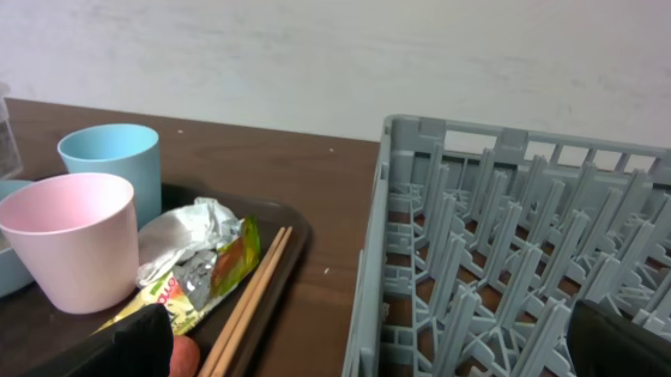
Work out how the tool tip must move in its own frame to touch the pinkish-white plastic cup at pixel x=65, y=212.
Move 22.9 cm left, 6.1 cm down and 18.2 cm forward.
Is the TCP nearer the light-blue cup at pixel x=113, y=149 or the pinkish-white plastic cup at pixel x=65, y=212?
The nearer one: the pinkish-white plastic cup.
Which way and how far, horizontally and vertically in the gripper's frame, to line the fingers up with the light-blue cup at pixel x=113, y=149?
The sideways and vertical offset from the gripper's axis to the light-blue cup at pixel x=113, y=149 is 24.2 cm left and 4.0 cm down.
